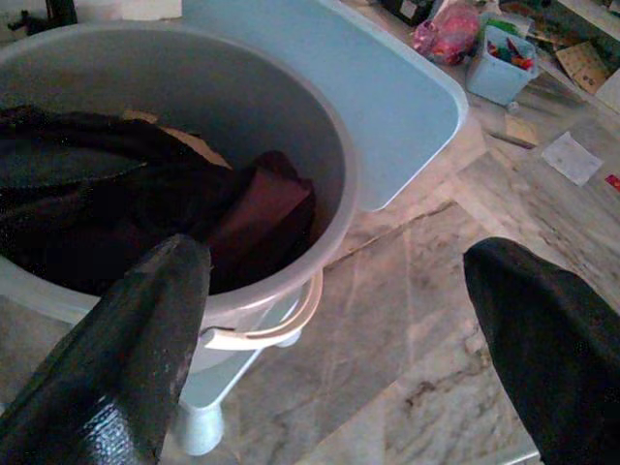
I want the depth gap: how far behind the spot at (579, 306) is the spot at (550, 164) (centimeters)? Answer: Approx. 129.3 centimeters.
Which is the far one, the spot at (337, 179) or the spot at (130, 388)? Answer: The spot at (337, 179).
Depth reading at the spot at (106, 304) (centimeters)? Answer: Approx. 6.8 centimeters.
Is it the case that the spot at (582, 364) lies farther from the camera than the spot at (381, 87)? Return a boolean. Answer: False
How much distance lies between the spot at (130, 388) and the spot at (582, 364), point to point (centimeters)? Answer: Approx. 7.2 centimeters.
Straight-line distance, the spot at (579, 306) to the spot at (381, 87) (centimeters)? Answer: Approx. 37.4 centimeters.
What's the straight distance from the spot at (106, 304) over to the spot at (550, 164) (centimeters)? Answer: Approx. 158.3 centimeters.
